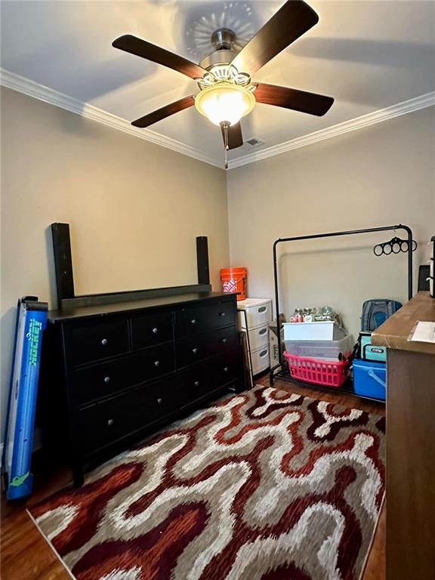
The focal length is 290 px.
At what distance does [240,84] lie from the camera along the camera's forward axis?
152cm

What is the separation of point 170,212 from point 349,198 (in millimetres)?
1738

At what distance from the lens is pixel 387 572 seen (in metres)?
0.98

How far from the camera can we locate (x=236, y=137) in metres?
2.01

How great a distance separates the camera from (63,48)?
162cm

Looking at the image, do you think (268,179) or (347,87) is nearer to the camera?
(347,87)

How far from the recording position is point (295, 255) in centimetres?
314

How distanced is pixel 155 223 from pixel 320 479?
2.34 m

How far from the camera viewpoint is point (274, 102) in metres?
1.72

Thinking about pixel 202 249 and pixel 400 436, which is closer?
pixel 400 436

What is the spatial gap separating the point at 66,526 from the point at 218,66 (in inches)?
92.1

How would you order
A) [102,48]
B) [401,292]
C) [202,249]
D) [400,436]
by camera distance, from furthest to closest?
[202,249]
[401,292]
[102,48]
[400,436]

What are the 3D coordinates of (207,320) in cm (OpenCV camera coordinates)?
(-8, 25, 235)

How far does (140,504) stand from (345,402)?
1751mm

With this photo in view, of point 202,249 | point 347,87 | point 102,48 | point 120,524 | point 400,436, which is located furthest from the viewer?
point 202,249

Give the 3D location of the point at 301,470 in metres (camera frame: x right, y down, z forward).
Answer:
(0.47, 1.01, 1.63)

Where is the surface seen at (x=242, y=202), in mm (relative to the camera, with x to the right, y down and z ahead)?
(303, -1055, 3484)

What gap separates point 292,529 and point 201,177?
3.09 meters

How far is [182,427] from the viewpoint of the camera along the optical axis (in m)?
2.13

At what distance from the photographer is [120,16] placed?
1.42 metres

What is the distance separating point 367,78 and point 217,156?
1643 millimetres

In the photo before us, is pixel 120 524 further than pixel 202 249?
No

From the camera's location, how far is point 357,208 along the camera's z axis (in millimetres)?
2744
